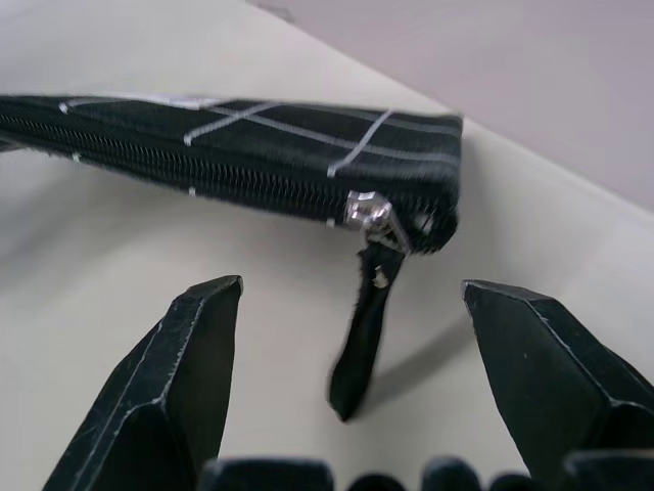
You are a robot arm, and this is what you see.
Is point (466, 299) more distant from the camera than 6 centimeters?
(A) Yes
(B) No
A
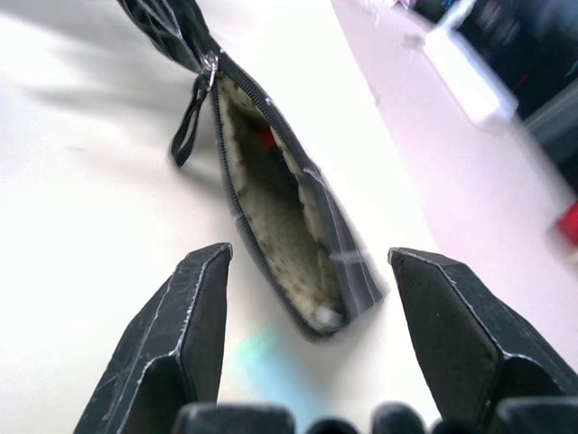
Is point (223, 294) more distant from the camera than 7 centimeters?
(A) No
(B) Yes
B
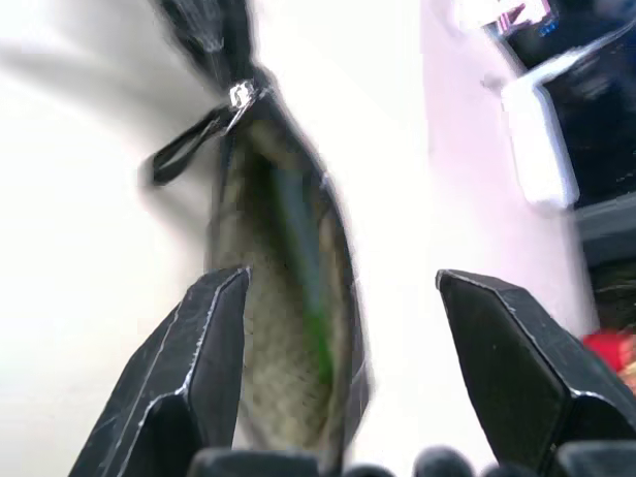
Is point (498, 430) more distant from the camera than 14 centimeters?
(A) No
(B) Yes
A
